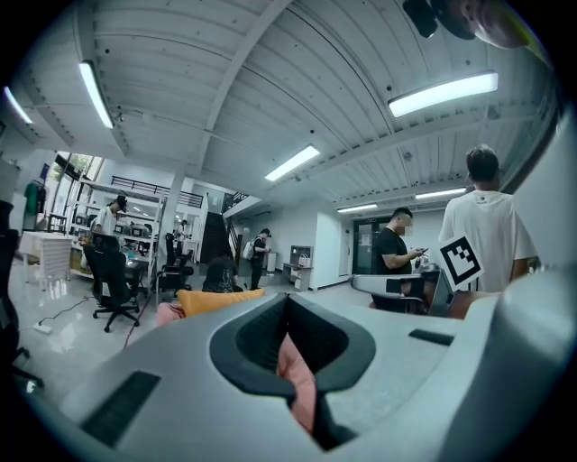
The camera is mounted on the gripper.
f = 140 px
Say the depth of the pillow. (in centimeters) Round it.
49 cm
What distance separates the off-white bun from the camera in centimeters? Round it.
No off-white bun in this image
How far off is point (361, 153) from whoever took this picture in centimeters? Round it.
182 cm
